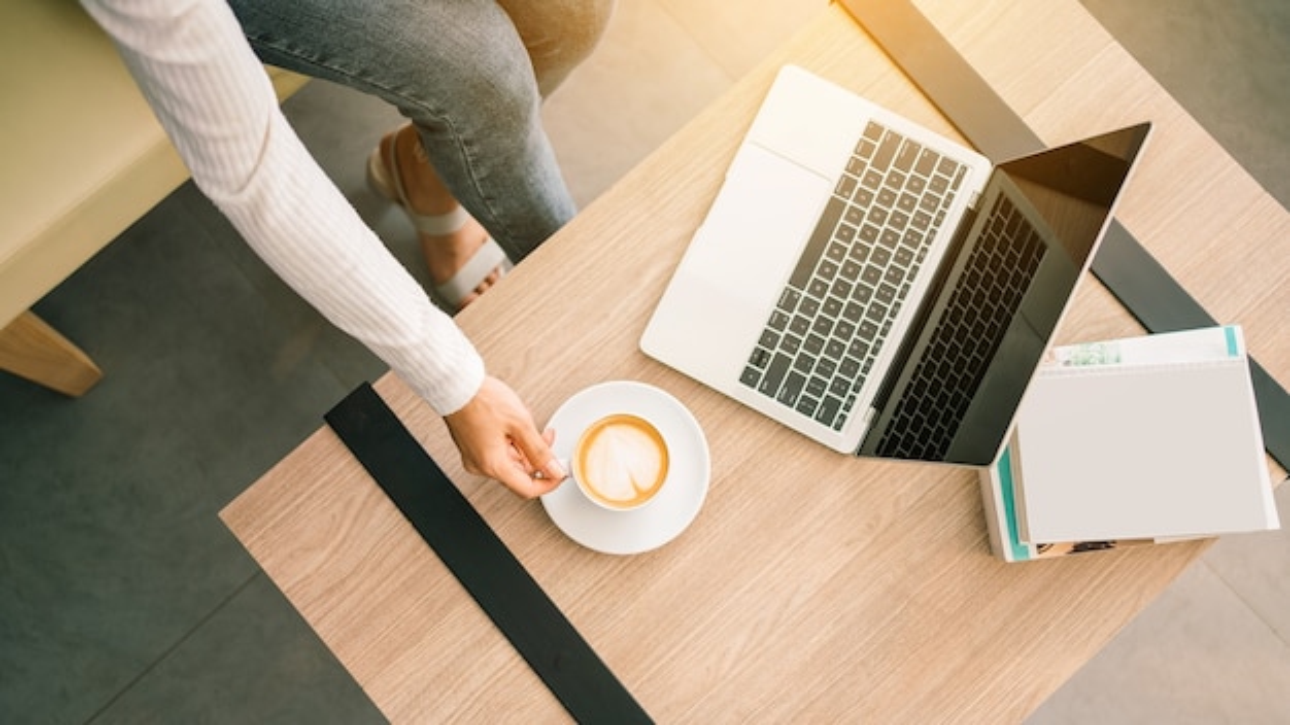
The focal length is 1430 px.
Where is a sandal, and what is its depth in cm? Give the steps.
Pixel: (435, 227)
Edges: (371, 153), (483, 283)
Size in the image = √((483 - 371)² + (283 - 153)²) = 172 px
True size ≈ 23.4 cm
Depth = focal length × true size / size in the image = 1430 × 23.4 / 172 = 194.5 cm
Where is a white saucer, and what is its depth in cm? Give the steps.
Pixel: (664, 503)
Edges: (623, 553), (639, 384)
Size in the image = √((639 - 623)² + (553 - 384)²) = 170 px
True size ≈ 15.2 cm
Depth = focal length × true size / size in the image = 1430 × 15.2 / 170 = 127.9 cm
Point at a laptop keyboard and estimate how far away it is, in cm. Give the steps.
Pixel: (852, 274)
Edges: (790, 406), (918, 147)
Size in the image = √((918 - 790)² + (406 - 147)²) = 289 px
True size ≈ 26.4 cm
Depth = focal length × true size / size in the image = 1430 × 26.4 / 289 = 130.6 cm
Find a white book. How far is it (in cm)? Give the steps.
Pixel: (1134, 447)
Edges: (986, 501), (1253, 404)
Size in the image = √((1253 - 986)² + (501 - 404)²) = 284 px
True size ≈ 24.9 cm
Depth = focal length × true size / size in the image = 1430 × 24.9 / 284 = 125.4 cm
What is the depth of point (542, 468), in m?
1.246
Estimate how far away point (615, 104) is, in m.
2.060
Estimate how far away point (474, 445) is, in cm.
122.6
